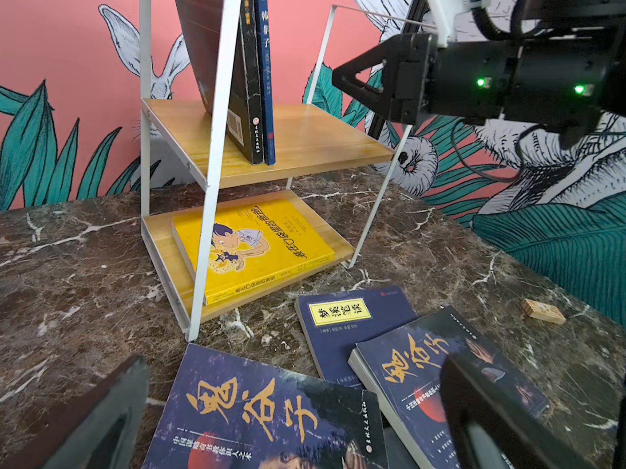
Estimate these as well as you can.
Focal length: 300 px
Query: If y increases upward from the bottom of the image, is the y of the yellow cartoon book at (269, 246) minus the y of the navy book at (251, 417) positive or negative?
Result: Positive.
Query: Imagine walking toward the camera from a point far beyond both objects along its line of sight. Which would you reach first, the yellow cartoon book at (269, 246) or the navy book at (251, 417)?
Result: The yellow cartoon book.
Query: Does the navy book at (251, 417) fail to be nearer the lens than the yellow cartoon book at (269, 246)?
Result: No.
